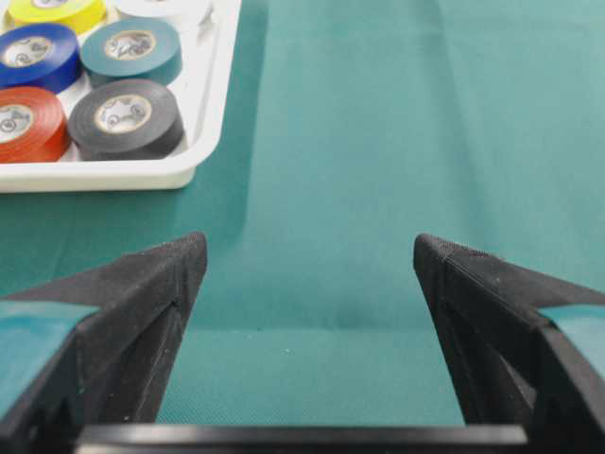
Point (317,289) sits 31.7 cm from the camera.
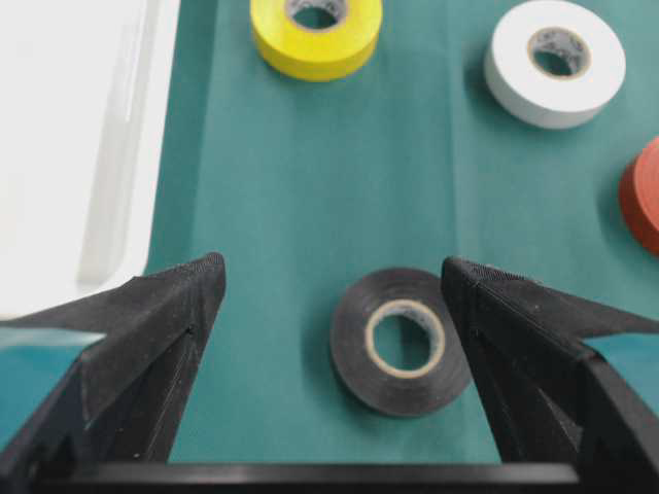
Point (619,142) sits 36.9 cm from the camera.
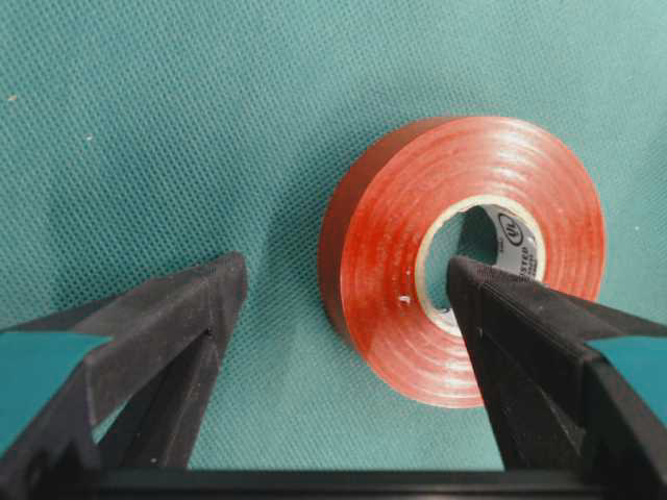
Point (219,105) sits 15.1 cm from the camera.
